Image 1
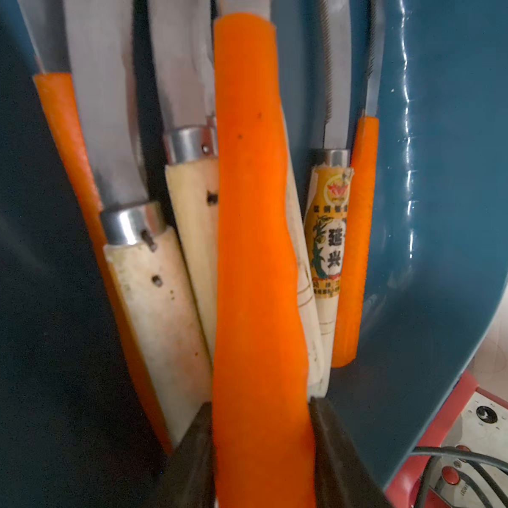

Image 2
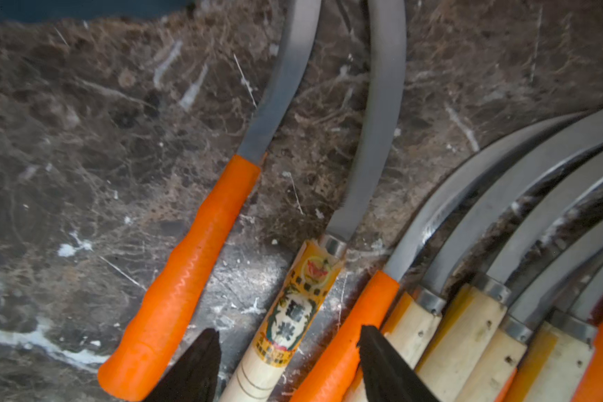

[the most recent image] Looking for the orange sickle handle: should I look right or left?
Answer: left
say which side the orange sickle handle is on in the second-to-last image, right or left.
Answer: right
